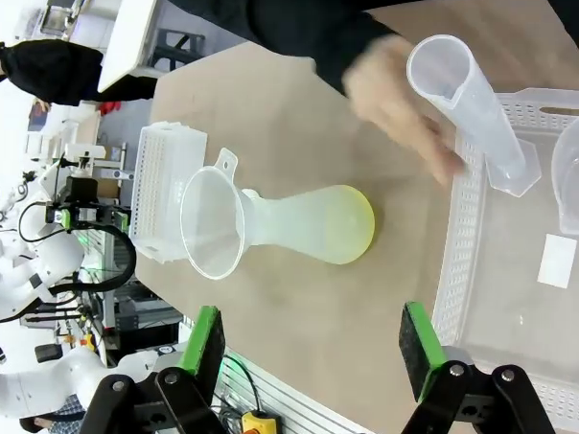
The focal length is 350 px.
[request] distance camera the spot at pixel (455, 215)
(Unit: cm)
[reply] Depth: 28.9cm.
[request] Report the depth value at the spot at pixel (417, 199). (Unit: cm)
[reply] I'd estimate 39.2cm.
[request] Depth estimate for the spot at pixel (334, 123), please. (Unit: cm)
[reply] Maybe 48.1cm.
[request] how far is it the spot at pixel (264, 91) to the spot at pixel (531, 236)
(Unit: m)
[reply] approx 0.478m
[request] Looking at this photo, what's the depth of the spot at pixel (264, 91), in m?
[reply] 0.585m, roughly.
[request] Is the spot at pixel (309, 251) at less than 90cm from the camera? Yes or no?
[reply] yes
